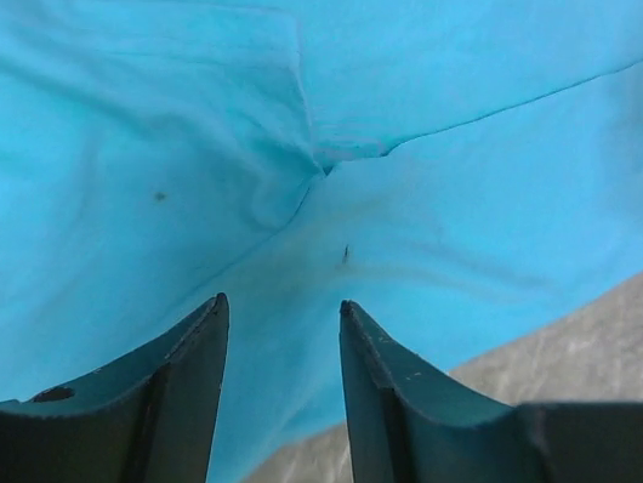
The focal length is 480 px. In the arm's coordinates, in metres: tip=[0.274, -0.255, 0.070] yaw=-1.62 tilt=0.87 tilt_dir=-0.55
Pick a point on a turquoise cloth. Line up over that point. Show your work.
Turquoise cloth: at (140, 131)
Where the gripper would land: (224, 278)
Gap right in the image ≈ -0.032 m
Gap up in the image ≈ 0.058 m
Image right, in the arm's axes = (cos(yaw), sin(yaw)) = (cos(-1.62), sin(-1.62)) = (-0.049, -0.999)
Image up, in the arm's axes = (-sin(yaw), cos(yaw)) = (0.999, -0.049)
Move = gap right × image right + gap up × image up = -0.032 × (-0.049, -0.999) + 0.058 × (0.999, -0.049) = (0.060, 0.029) m
New position = tip + move = (0.274, -0.255) + (0.060, 0.029) = (0.334, -0.226) m
Distance to move = √(0.060² + 0.029²) = 0.067 m
Lined up to begin with (within 0.02 m)? 0.067 ≥ 0.02, so no
